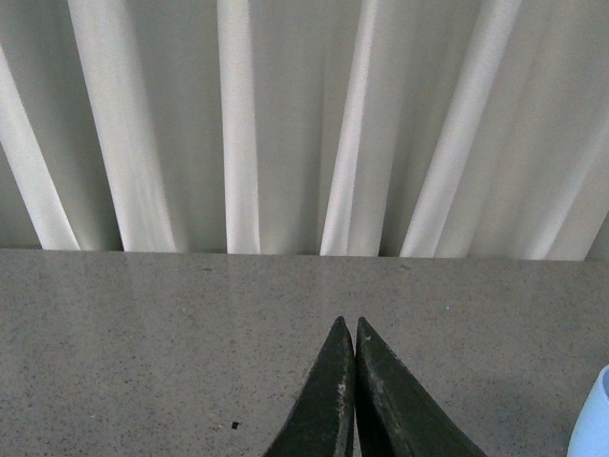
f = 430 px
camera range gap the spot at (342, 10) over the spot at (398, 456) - 41.4 cm.
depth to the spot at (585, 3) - 46.0 cm.
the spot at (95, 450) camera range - 35.2 cm.
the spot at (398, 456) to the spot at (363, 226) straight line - 53.4 cm.
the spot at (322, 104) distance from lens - 53.5 cm.
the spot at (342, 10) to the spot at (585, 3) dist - 25.7 cm.
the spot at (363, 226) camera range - 59.1 cm.
